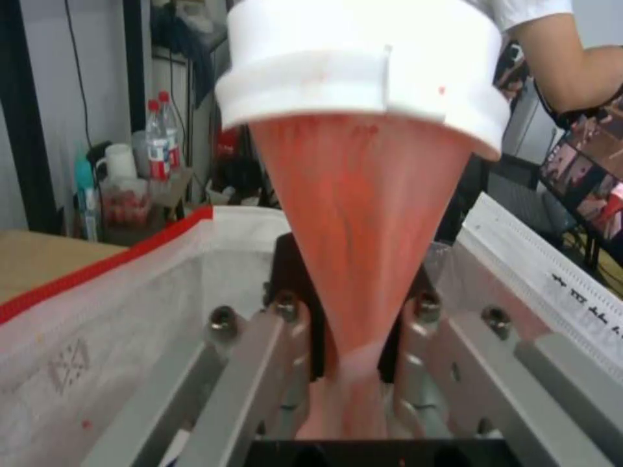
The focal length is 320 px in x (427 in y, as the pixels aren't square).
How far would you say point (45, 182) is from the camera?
0.69m

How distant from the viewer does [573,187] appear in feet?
2.94

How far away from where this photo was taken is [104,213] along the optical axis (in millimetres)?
861

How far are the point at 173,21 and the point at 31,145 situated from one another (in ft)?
3.05

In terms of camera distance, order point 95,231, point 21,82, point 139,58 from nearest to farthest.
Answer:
point 21,82, point 95,231, point 139,58

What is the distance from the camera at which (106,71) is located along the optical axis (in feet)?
3.17

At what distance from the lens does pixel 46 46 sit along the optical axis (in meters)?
0.72

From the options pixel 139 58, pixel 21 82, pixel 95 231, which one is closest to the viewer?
pixel 21 82

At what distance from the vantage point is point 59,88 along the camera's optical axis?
785mm

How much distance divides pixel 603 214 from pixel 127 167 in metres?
1.32

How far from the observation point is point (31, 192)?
0.67 m

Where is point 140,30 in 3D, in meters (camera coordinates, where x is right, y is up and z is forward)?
(-0.566, 0.499, 1.029)

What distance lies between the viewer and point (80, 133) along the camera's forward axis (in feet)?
2.90

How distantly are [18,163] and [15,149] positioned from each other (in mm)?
21

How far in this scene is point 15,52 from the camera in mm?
598

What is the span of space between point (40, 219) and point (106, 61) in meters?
0.46

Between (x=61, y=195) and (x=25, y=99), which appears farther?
(x=61, y=195)

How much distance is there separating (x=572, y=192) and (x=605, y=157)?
9.5 cm

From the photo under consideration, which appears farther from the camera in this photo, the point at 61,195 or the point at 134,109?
the point at 134,109

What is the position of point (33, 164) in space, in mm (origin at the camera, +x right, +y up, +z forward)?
(-590, 108, 661)

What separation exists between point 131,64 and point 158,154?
25.7 cm

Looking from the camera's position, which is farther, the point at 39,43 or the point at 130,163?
the point at 130,163

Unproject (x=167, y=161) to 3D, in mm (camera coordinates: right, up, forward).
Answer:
(-480, 176, 1043)
